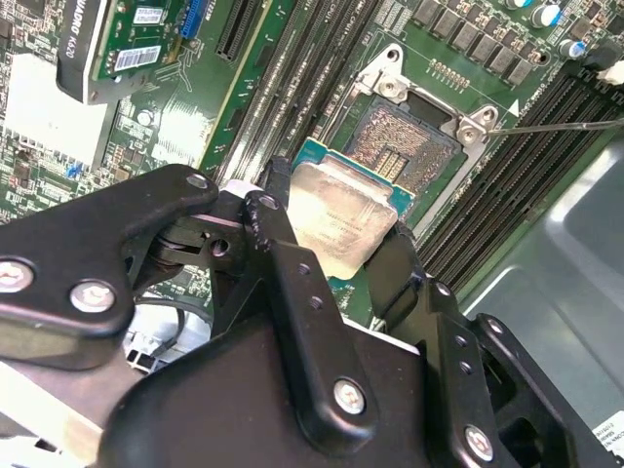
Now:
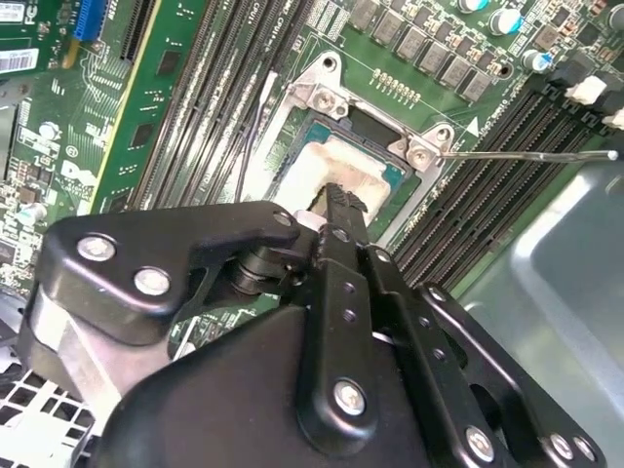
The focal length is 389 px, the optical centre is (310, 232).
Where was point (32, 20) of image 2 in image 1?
[163, 22]
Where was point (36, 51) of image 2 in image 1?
[159, 47]
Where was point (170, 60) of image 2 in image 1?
[265, 53]
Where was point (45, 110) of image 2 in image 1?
[143, 100]
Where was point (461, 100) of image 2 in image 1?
[504, 85]
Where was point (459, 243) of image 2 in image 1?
[500, 212]
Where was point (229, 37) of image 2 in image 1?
[310, 33]
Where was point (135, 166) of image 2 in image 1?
[224, 146]
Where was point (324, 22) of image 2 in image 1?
[389, 20]
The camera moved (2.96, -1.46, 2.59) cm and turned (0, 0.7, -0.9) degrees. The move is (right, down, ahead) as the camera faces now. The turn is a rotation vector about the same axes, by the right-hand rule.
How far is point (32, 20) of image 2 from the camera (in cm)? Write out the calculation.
Match in image 1: (163, 22)
Lens distortion: small
With the camera's turn undone = (163, 22) rotated by (0, -0.7, 0.9) degrees = (161, 19)
Shift in x = 161 - 32 = 129 px
Pixels from centre = 161 - 310 = -149 px
Depth = (focal length * move right - pixels from centre * move ahead) / shift = (389 * 2.96 - (-149) * 2.59) / 129 = (1151.44 - (-385.91)) / 129 = 1537.35 / 129 = 11.9 cm
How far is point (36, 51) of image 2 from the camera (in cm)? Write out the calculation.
Match in image 1: (159, 47)
Lens distortion: small
With the camera's turn undone = (159, 47) rotated by (0, -0.7, 0.9) degrees = (156, 44)
Shift in x = 156 - 36 = 120 px
Pixels from centre = 156 - 310 = -154 px
Depth = (focal length * move right - pixels from centre * move ahead) / shift = (389 * 2.96 - (-154) * 2.59) / 120 = (1151.44 - (-398.86)) / 120 = 1550.3 / 120 = 12.9 cm
